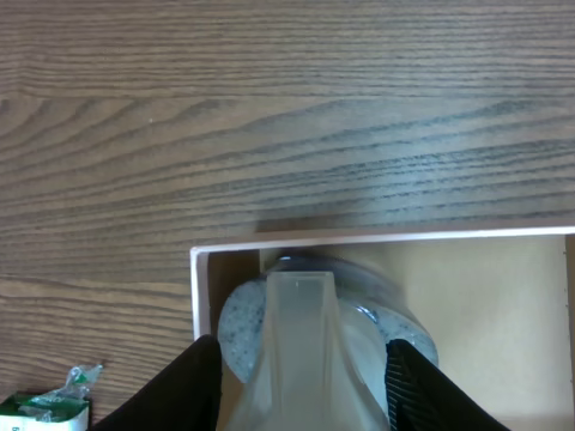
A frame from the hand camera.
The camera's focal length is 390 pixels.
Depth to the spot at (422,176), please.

~23 cm

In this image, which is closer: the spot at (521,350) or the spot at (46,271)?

the spot at (521,350)

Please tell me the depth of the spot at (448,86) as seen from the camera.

~23 cm

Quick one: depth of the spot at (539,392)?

~22 cm

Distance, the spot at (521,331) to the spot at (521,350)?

~1 cm

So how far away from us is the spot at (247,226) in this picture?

~25 cm

